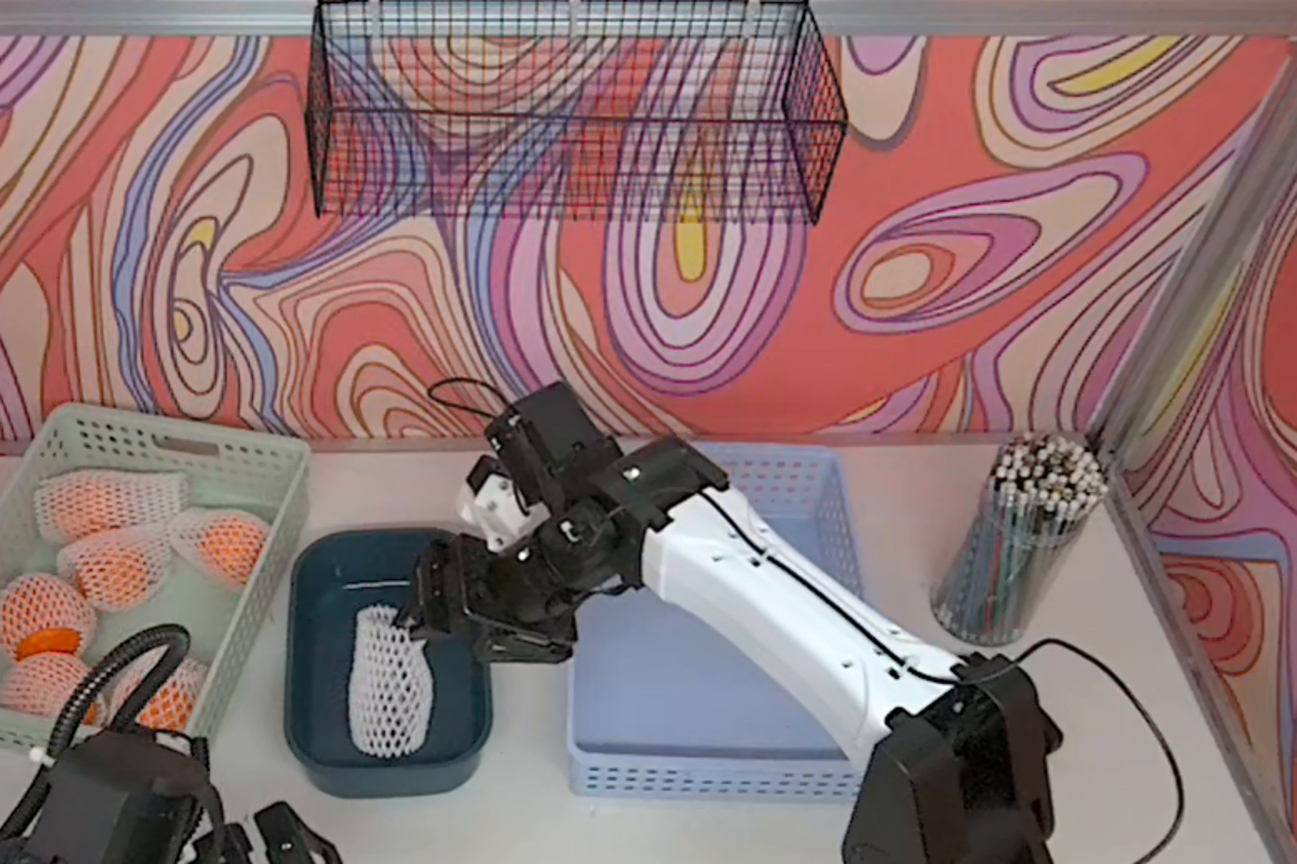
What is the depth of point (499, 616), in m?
0.829
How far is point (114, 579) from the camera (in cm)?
104.3
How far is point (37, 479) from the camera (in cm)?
111.7
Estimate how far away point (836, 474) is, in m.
1.103
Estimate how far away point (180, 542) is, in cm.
109.3
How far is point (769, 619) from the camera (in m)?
0.636
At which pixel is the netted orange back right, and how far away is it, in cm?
(225, 542), 107.1 cm
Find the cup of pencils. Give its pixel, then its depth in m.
(1041, 489), 0.941 m
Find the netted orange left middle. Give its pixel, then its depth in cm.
(35, 601), 101.0 cm
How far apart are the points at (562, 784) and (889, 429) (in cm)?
55.0
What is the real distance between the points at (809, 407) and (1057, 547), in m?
0.325
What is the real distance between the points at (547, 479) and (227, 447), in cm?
47.0
